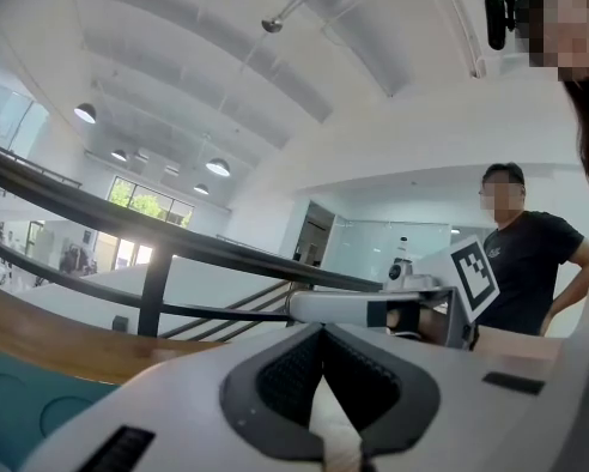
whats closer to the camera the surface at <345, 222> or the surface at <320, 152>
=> the surface at <320, 152>
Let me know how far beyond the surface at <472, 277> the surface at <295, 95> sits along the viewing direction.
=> approx. 8.7ft
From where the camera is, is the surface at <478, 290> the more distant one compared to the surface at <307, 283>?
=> no
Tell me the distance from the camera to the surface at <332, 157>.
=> approx. 8.6ft
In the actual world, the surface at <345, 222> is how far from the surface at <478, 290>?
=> approx. 14.8ft
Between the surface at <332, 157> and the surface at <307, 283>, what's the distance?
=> approx. 7.9ft
